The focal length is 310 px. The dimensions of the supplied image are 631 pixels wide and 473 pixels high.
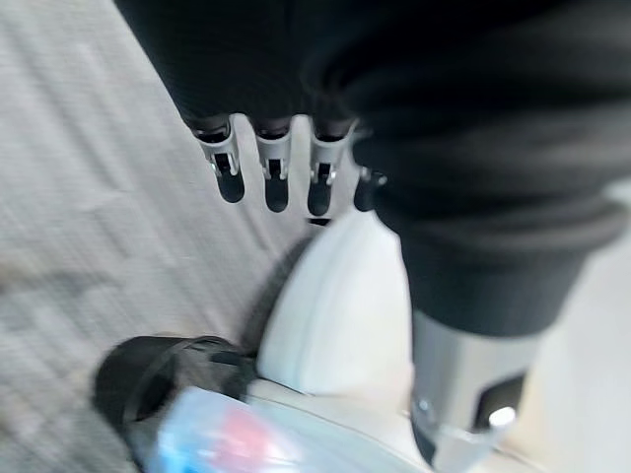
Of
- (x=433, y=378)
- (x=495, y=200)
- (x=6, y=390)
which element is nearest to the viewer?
(x=495, y=200)

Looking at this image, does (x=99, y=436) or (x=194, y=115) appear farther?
(x=99, y=436)

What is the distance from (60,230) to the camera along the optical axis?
50.8cm

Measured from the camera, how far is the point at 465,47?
4.3 centimetres

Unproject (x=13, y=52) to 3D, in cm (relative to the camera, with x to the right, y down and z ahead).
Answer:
(-48.2, -31.5, 47.0)

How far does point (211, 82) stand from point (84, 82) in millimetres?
652

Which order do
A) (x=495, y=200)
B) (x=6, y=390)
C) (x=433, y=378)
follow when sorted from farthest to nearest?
(x=6, y=390) > (x=433, y=378) > (x=495, y=200)

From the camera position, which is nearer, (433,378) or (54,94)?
(433,378)

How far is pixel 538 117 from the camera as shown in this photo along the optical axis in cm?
4.4

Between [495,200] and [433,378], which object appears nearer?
[495,200]

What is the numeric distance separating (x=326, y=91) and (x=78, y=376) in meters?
0.653

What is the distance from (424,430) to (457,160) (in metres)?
0.071

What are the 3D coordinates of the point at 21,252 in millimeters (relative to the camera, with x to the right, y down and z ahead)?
(-461, -2, 472)

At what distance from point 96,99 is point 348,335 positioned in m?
0.652

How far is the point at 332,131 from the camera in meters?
0.118

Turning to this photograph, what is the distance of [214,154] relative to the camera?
0.504 ft

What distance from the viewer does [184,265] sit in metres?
0.659

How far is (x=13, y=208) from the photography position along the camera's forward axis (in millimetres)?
466

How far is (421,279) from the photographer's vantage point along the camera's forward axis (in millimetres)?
64

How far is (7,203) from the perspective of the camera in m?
0.462

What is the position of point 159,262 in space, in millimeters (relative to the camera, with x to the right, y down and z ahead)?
(-327, 17, 620)

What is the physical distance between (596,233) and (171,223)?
692 millimetres

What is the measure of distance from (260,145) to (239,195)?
46mm
